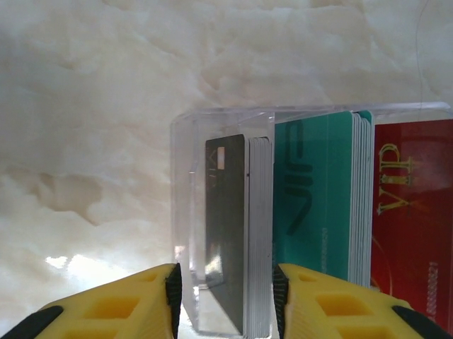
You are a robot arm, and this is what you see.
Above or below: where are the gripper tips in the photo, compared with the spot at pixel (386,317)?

Above

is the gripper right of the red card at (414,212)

No

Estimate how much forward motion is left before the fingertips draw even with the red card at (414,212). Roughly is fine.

About 2 centimetres

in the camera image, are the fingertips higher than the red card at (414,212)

No

